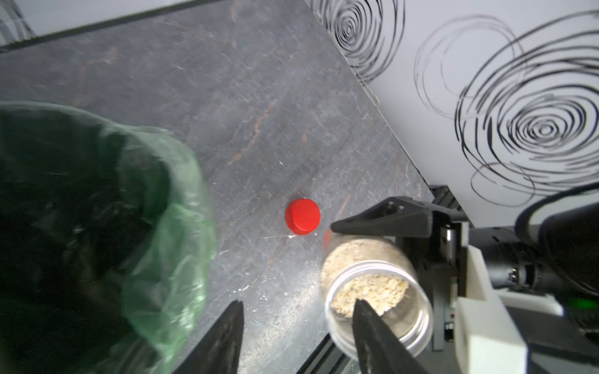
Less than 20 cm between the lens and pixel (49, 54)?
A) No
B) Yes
A
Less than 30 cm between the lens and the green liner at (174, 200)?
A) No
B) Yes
B
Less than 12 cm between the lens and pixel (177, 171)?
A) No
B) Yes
A
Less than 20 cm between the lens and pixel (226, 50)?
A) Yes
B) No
B
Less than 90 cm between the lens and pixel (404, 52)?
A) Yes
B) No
A
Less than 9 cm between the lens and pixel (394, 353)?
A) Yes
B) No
A
